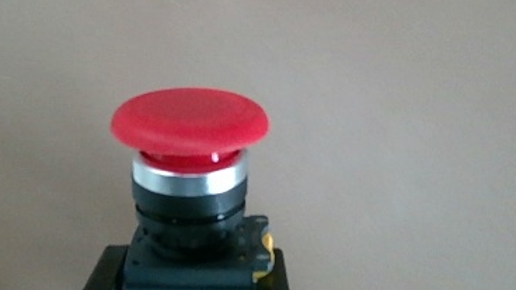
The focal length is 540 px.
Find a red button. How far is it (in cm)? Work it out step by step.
Position in the image: (187, 129)
Edges: (112, 130), (267, 130)
Size in the image = 267 - 112 = 155 px
Real size ≈ 3.8 cm
Distance from the camera = focal length · real size / size in the image = 540 · 3.8 / 155 = 13.2 cm
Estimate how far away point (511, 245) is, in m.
0.457
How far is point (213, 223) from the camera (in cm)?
13.1
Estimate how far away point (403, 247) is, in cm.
45.9
